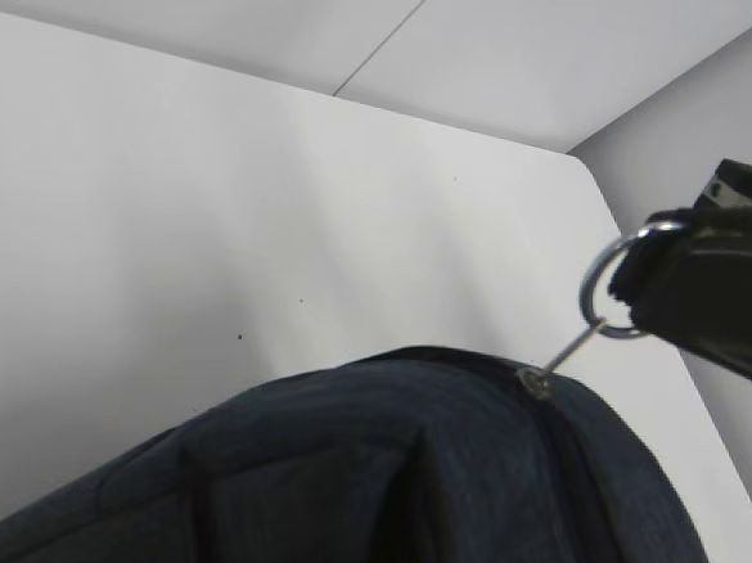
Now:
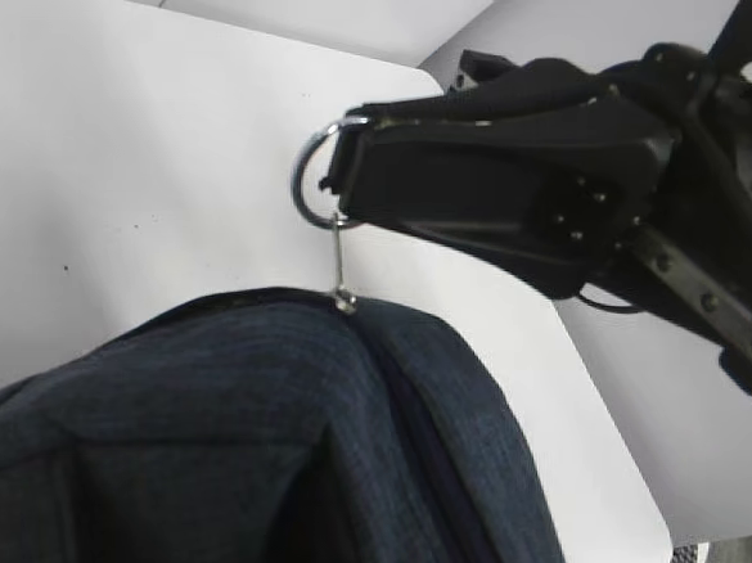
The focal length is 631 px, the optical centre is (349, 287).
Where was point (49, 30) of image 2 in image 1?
[242, 117]
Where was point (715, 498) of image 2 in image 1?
out of view
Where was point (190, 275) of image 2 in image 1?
[344, 351]
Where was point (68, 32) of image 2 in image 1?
[258, 120]
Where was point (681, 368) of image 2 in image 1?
out of view
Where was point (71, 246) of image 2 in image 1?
[243, 315]
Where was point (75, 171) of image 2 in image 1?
[253, 246]
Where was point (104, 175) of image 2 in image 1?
[277, 250]
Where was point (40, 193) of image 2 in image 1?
[222, 265]
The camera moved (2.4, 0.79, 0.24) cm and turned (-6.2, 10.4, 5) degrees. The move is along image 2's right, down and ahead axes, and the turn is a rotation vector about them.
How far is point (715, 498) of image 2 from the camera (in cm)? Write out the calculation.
In image 1: out of view, so can't triangulate
Depth ~ 70.7 cm
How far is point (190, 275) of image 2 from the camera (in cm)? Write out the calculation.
In image 1: (344, 351)
Lens distortion: small
With the camera's turn undone = (344, 351) rotated by (6.2, -10.4, -5) degrees = (231, 288)
Disparity in x = 231 - 190 = 41 px
Pixels from centre = 231 - 349 = -118 px
Depth = (focal length * move right - pixels from centre * move ahead) / disparity = (631 * 2.4 - (-118) * 0.24) / 41 = (1514.4 - (-28.32)) / 41 = 1542.72 / 41 = 37.6 cm
